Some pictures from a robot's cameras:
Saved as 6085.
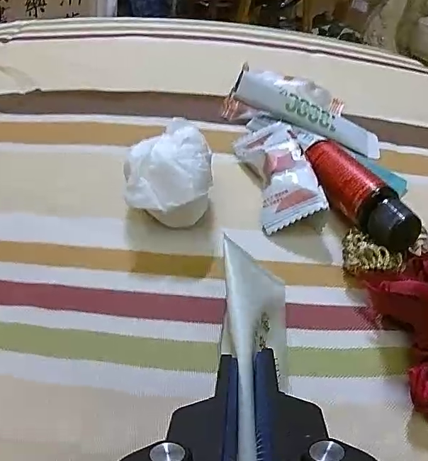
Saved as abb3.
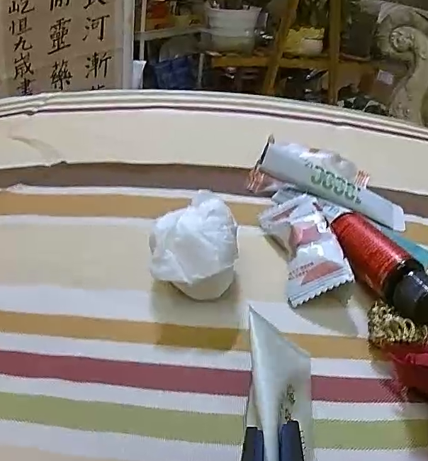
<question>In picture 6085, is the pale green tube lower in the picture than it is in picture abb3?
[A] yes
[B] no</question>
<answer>[B] no</answer>
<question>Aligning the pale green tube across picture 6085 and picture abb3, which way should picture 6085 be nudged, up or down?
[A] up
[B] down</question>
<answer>[B] down</answer>
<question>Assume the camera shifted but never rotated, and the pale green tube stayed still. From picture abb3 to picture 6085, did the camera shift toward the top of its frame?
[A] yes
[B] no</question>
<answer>[B] no</answer>
